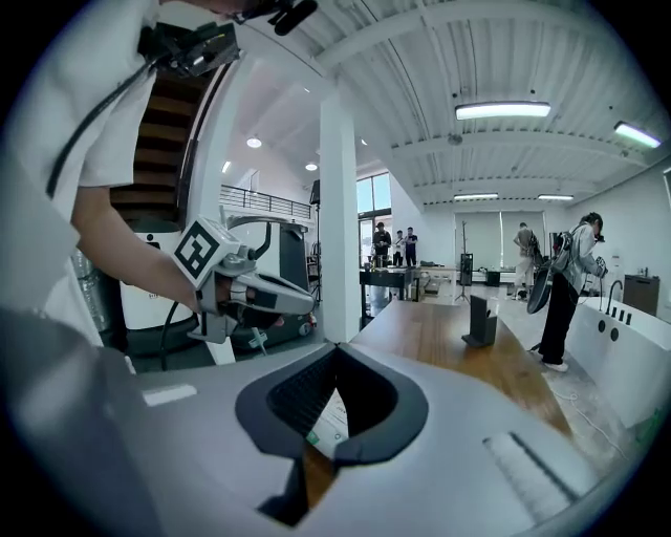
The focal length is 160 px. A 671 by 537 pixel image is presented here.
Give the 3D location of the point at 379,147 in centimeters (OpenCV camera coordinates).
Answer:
(62.5, -179.5, 202.0)

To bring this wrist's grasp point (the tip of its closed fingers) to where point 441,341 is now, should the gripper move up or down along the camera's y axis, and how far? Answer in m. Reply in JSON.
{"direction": "down", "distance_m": 0.206}

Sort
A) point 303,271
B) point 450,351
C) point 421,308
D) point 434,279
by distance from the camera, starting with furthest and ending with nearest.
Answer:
point 434,279
point 303,271
point 421,308
point 450,351

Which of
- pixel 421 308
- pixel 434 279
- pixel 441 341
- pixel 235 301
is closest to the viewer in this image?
pixel 235 301

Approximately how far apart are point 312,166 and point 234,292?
287.30 inches

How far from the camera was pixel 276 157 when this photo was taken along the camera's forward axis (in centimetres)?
565.9

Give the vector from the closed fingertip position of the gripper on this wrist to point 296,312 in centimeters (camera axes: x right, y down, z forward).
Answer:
(-4.4, 0.3, 8.0)

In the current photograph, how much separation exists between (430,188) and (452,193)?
0.668 meters

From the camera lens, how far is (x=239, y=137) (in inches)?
167.69

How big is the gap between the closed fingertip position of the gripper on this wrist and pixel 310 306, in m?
0.094

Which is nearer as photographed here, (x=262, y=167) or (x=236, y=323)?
(x=236, y=323)

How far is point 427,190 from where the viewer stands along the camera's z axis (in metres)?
3.673

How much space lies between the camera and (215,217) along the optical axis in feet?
2.117

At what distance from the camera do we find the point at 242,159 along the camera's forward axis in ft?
15.796

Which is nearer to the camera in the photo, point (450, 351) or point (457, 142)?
point (450, 351)

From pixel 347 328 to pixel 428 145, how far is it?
2.846 meters

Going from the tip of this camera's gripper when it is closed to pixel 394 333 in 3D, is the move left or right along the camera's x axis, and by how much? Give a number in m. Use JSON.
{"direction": "right", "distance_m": 0.225}

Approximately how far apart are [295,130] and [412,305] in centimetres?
566.2

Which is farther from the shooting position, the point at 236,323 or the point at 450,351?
the point at 450,351

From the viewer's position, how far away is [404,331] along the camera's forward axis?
0.562 metres

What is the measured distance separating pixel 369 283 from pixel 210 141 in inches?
66.60

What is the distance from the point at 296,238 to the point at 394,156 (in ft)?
7.814

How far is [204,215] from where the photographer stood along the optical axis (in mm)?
605

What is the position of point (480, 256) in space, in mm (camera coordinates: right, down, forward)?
(4374, -308, 3870)

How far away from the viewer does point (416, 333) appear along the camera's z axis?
21.40 inches

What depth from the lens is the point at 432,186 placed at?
11.652ft

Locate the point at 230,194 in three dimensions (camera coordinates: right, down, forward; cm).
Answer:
(-400.8, -268.9, 496.6)
